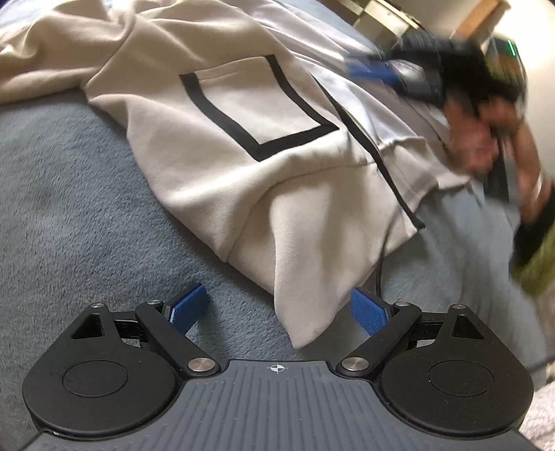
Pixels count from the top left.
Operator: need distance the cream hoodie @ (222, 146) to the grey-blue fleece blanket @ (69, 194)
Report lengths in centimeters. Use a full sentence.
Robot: In the real scene, the cream hoodie @ (222, 146) and the grey-blue fleece blanket @ (69, 194) are separated by 10.7cm, point to point.
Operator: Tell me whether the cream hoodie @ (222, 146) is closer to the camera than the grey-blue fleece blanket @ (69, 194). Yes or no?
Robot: no
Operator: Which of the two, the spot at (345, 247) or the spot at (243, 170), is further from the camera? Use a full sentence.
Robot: Of the spot at (345, 247) and the spot at (243, 170), the one sitting further away is the spot at (345, 247).
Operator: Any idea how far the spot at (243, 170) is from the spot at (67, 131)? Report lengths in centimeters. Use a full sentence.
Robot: The distance from the spot at (243, 170) to the spot at (67, 131) is 13.9cm.
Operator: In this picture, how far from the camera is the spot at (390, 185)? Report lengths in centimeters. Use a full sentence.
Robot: The range from the camera to the spot at (390, 185) is 25.1cm.
